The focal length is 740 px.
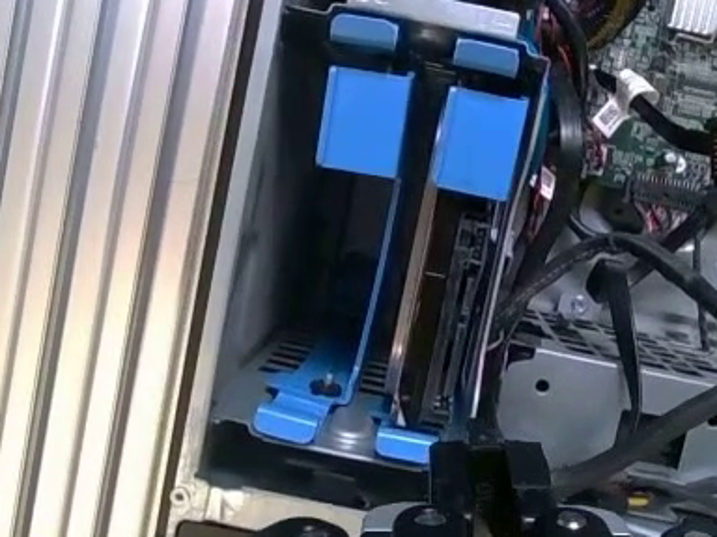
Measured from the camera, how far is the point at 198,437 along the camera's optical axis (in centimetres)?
19.1

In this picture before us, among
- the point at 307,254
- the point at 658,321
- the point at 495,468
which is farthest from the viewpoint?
the point at 658,321

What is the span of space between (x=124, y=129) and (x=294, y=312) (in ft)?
0.410

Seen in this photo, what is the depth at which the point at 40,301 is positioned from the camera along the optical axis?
364 mm

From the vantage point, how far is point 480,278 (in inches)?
7.74

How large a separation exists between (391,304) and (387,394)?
0.036m

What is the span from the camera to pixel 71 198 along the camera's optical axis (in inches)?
14.06

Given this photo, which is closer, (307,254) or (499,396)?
(499,396)

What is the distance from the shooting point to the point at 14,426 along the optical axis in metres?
0.373

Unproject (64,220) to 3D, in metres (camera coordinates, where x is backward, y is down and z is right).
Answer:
(-0.359, -0.023, -0.138)

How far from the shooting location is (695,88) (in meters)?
0.305

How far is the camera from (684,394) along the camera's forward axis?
0.243 meters

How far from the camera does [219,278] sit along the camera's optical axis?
184mm

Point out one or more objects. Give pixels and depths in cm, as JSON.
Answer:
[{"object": "disk", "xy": [456, 278], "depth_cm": 19.6}]

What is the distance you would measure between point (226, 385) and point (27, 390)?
200mm

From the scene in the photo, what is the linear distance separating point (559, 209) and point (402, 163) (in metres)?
0.057

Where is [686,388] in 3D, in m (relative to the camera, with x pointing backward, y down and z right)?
(-0.244, 0.041, 0.112)

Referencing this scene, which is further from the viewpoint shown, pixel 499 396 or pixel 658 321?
pixel 658 321
